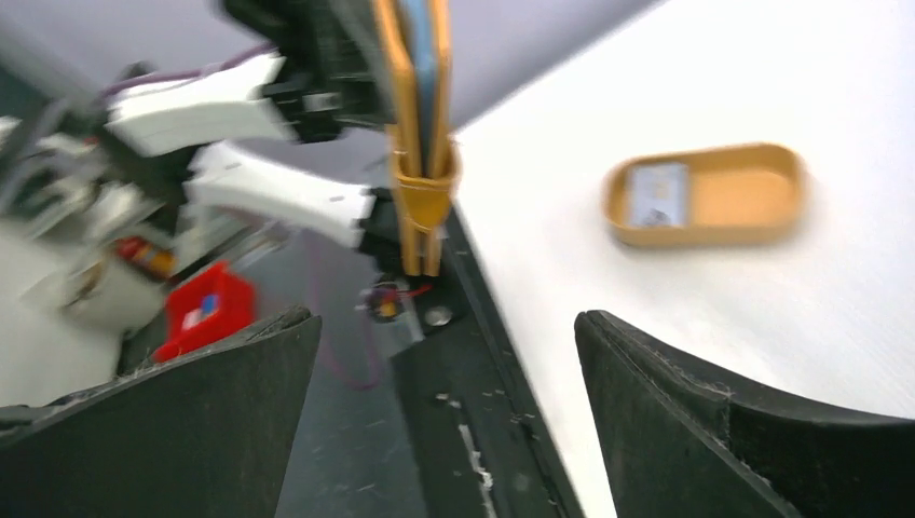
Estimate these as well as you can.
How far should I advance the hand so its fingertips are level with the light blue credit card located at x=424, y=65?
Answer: 55 mm.
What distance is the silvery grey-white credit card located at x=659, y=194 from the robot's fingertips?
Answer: 441 mm.
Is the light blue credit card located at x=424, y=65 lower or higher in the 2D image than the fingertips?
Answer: Higher.
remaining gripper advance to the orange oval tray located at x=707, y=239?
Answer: 239 mm.
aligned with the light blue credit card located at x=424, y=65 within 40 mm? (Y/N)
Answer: N.
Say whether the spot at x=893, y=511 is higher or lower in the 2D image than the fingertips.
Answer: Lower.
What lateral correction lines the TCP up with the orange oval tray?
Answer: Right by 263 mm.
